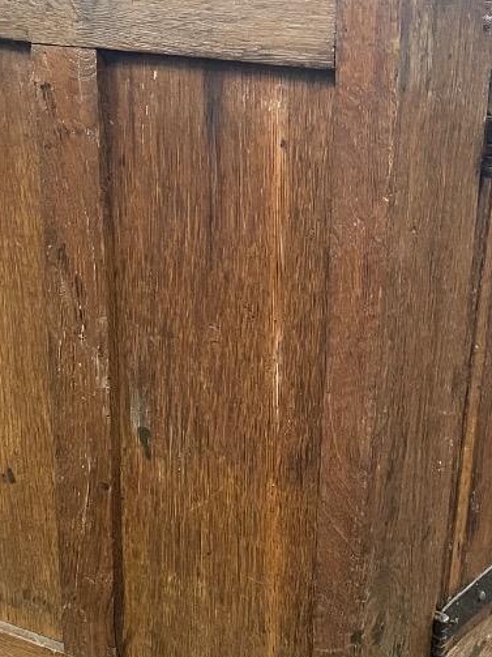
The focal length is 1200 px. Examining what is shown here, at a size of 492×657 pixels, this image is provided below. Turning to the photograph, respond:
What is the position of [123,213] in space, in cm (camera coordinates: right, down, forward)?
(-11, -10, 110)

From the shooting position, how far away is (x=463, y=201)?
3.46 ft

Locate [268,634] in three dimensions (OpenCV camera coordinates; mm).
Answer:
(20, 287, 1106)

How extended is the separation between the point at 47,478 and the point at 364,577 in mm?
381

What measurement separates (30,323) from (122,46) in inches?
11.6

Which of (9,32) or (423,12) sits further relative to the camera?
(9,32)

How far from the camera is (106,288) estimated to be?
1.11 meters

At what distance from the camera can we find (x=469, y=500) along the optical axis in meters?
1.25

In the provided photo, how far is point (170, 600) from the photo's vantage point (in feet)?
3.85

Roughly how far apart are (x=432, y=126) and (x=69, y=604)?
2.01 feet

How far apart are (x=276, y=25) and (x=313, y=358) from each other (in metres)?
0.26

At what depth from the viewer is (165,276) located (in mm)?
1085

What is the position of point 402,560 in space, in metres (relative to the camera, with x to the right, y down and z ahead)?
(0.14, 0.21, 1.08)

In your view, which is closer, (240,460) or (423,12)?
(423,12)

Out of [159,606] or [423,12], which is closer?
[423,12]

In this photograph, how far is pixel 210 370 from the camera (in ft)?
3.54

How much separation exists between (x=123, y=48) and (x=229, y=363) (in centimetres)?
28

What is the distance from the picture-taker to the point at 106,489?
3.85ft

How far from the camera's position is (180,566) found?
3.80 ft

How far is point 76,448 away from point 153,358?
0.14 metres

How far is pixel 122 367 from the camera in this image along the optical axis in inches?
44.9
